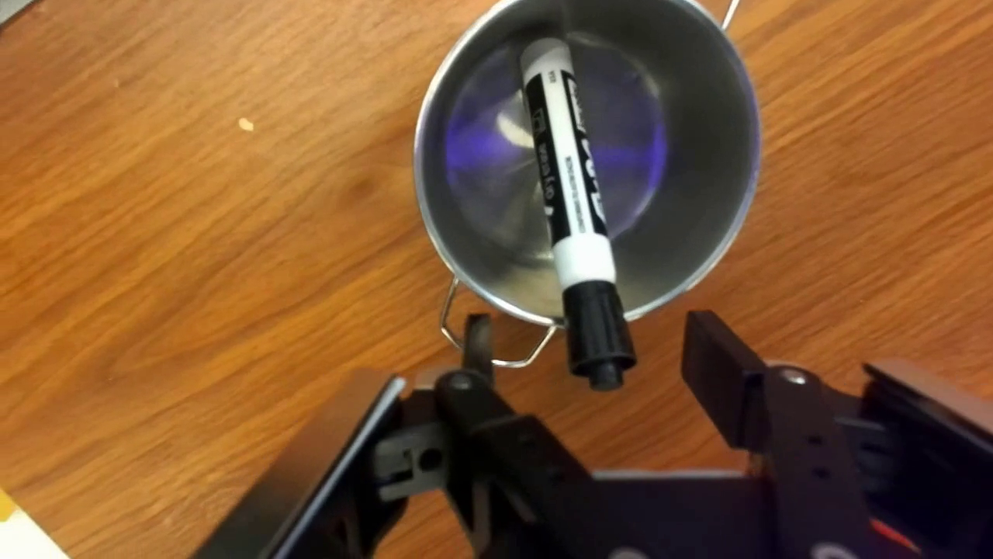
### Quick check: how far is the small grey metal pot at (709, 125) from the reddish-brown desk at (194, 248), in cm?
Approximately 20.2cm.

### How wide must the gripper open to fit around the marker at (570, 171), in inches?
Something like 0.6in.

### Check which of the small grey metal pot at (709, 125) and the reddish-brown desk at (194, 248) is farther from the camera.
My answer is the reddish-brown desk.

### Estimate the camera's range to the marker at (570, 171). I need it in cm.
Around 16.7cm.

